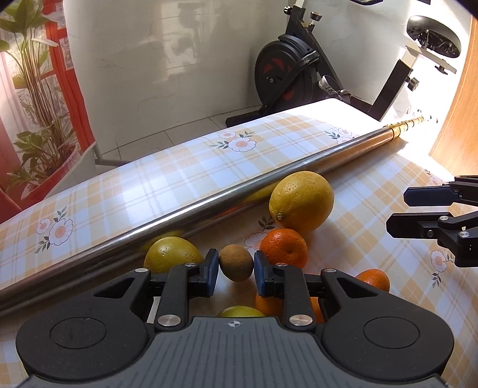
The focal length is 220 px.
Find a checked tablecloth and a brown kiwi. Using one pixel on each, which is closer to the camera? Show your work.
Checked tablecloth: at (134, 191), depth: about 25.1 cm
Brown kiwi: at (236, 263), depth: about 13.9 cm
Comparison: 13.9 < 25.1
Closer: brown kiwi
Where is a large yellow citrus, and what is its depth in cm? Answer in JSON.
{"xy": [302, 206], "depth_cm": 17.7}
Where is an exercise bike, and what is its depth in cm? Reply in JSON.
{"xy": [287, 69], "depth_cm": 96.9}
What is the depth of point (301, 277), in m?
0.091
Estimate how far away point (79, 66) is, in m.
0.729
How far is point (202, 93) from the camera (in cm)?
124.1
